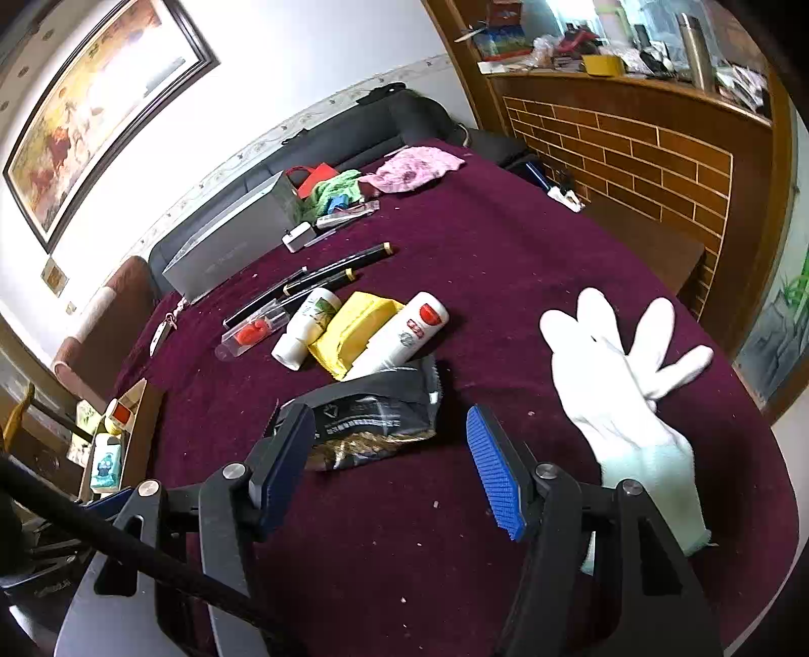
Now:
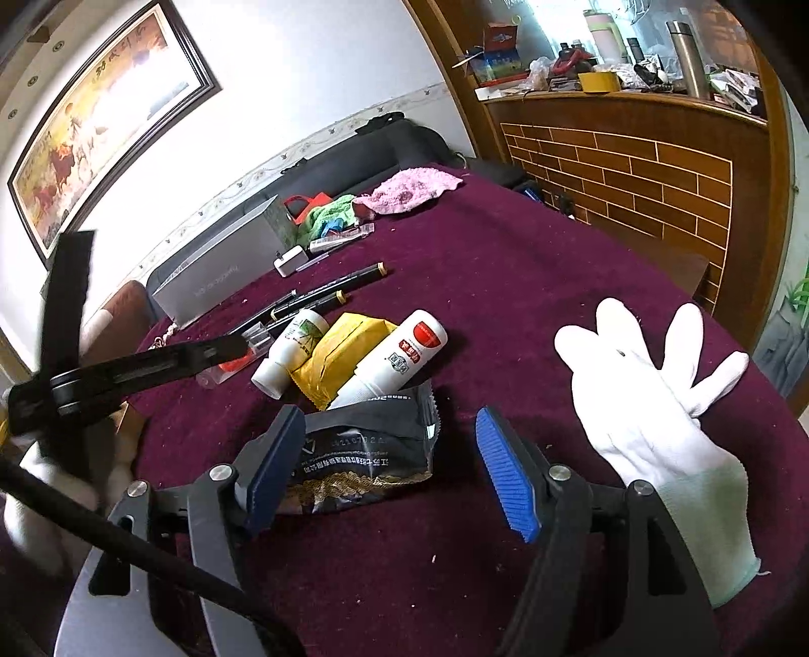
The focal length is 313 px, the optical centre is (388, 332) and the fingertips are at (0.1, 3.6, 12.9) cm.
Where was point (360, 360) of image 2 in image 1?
[372, 336]
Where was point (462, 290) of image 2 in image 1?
[462, 271]
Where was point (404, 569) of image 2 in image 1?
[413, 516]
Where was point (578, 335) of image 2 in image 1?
[560, 320]
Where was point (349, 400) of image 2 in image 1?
[364, 371]
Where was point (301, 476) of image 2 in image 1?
[324, 437]
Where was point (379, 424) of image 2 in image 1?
[390, 392]
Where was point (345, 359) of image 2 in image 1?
[358, 335]
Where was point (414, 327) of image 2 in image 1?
[419, 308]
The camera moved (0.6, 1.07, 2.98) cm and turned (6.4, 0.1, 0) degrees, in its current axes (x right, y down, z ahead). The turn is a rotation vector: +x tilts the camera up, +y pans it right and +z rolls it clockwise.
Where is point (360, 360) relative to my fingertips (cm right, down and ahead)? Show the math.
Same point in image 1: (372, 336)
Lens distortion: small
Corrected for the turn = (372, 336) rotated by (-6.4, -0.1, 0) degrees = (371, 371)
Parallax in x = 371 - 360 = 11 px
Pixels from centre = 371 - 388 = -17 px
Depth = (focal length * move right - pixels from centre * move ahead) / parallax = (313 * 0.6 - (-17) * 2.98) / 11 = (187.8 - (-50.66)) / 11 = 238.46 / 11 = 21.7 cm
Right of the camera = (x - centre x) * depth / focal length = (360 - 388) * 21.7 / 313 = -1.9 cm
Down from the camera = (y - centre y) * depth / focal length = (360 - 332) * 21.7 / 313 = 1.9 cm
Offset = (right, down, depth) - fingertips = (-1.9, 1.9, 21.7) - (0.1, 3.6, 12.9) = (-2.0, -1.7, 8.8) cm
If I closed now, would that point be between the fingertips? no
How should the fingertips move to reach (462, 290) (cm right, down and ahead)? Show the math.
Same point in image 1: (462, 271)
Lens distortion: too large to triangulate
Depth by eye ~ 25.1 cm
Right of the camera ~ 6.2 cm
Down from the camera ~ -3.4 cm
Offset = (right, down, depth) - fingertips = (6.2, -3.4, 25.1) - (0.1, 3.6, 12.9) = (6.1, -7.0, 12.2) cm
If I closed now, would that point be between the fingertips? no
